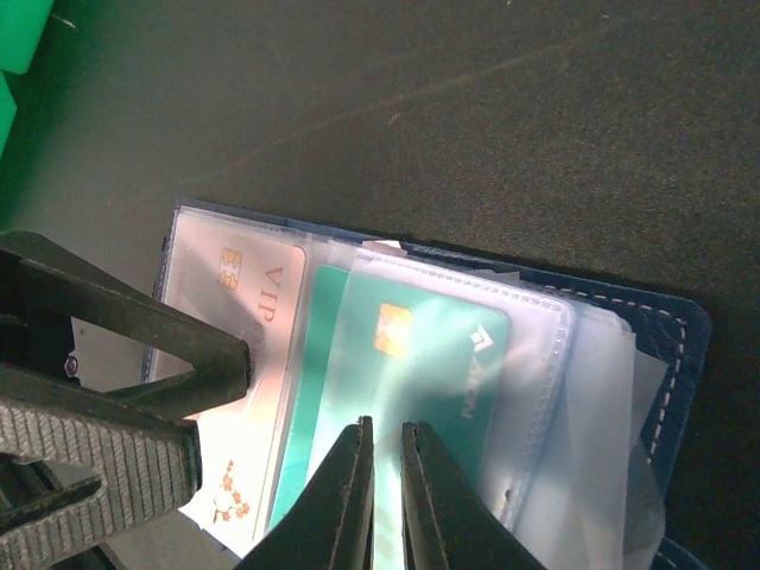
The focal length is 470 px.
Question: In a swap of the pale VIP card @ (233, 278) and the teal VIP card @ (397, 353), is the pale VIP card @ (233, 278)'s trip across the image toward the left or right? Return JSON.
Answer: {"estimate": "right"}

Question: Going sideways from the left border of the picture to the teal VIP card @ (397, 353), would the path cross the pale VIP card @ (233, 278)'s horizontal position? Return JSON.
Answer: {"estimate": "yes"}

